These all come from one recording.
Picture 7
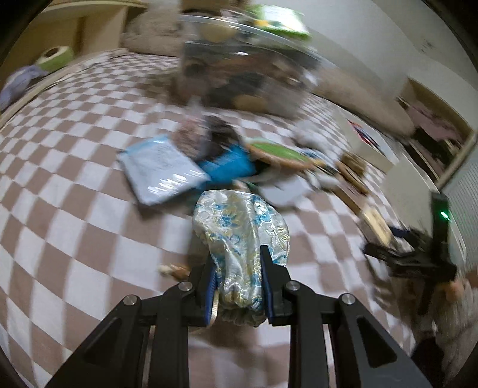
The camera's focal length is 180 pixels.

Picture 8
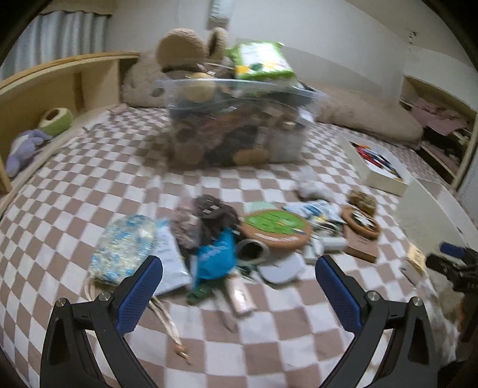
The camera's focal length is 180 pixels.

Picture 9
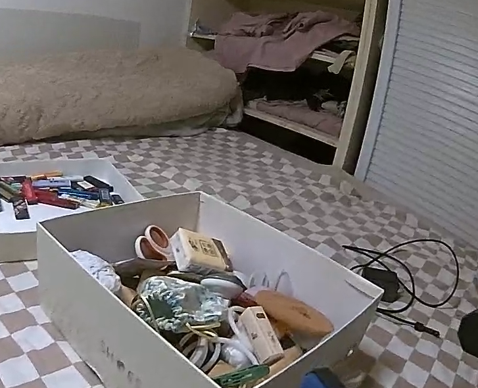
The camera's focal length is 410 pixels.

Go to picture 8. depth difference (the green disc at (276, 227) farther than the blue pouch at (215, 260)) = 4.5 cm
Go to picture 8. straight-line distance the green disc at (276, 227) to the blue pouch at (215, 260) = 9.0 cm
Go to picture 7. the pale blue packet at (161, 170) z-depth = 16.8 cm
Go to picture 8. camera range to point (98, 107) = 64.6 cm
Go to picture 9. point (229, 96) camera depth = 139.7 cm
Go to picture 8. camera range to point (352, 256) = 24.0 cm
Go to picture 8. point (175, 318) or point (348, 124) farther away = point (348, 124)
